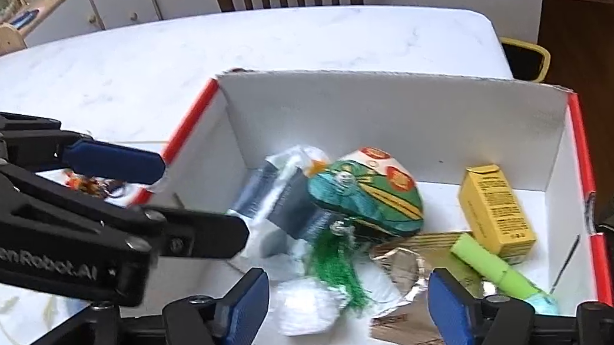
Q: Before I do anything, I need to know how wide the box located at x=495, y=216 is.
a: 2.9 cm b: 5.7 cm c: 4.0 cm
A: c
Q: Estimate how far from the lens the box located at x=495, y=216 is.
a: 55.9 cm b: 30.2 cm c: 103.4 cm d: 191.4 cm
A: b
